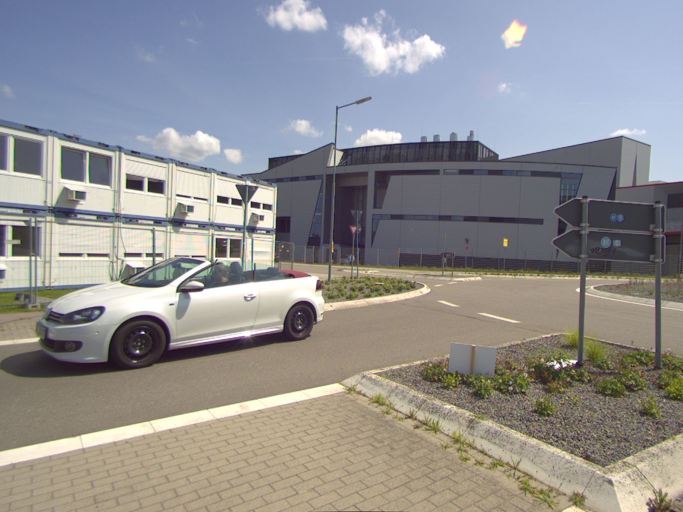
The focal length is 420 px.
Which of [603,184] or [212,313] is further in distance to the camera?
[603,184]

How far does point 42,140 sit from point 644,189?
73813mm

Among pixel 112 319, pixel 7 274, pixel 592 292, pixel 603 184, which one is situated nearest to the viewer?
pixel 112 319

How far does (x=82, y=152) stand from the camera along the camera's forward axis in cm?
1702

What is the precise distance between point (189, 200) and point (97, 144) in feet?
15.4

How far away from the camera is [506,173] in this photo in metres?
55.2

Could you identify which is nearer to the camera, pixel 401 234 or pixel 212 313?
pixel 212 313

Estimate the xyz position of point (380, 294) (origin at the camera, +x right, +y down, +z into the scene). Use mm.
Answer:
(1234, 1157, 13244)

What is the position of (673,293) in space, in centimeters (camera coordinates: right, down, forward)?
(1210, 131, 1469)

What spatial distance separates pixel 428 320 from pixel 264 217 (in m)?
18.1

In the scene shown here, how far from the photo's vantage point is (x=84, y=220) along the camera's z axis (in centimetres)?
1703

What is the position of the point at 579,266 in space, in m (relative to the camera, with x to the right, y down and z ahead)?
(2.96, 0.13, 5.06)

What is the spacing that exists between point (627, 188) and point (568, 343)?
72735 millimetres

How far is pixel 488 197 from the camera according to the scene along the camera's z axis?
5576cm

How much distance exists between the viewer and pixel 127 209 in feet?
60.7

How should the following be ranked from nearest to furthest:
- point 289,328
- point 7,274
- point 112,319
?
point 112,319 → point 289,328 → point 7,274

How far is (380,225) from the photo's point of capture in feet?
200

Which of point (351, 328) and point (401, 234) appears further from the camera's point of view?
point (401, 234)

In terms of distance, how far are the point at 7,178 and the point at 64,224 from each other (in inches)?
88.1

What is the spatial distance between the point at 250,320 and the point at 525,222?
182 ft

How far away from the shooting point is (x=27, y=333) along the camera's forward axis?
707 cm

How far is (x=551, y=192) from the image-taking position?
54.8 m

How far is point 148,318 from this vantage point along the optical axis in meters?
5.63
